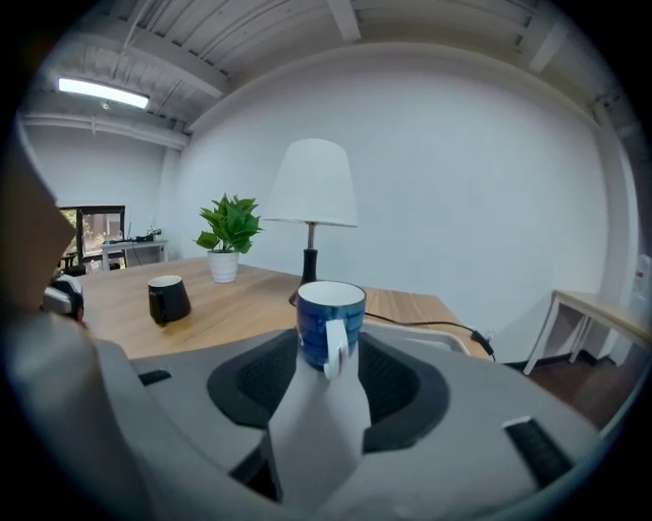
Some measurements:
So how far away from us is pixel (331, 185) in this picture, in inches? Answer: roughly 9.7 inches
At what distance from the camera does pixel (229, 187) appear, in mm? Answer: roughly 1157 millimeters
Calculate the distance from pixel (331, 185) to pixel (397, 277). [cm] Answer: roughly 67.4 centimeters
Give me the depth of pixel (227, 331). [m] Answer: roughly 0.222 meters
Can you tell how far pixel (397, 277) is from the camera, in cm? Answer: roughly 76.5 centimeters
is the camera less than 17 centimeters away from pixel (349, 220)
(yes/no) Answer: no
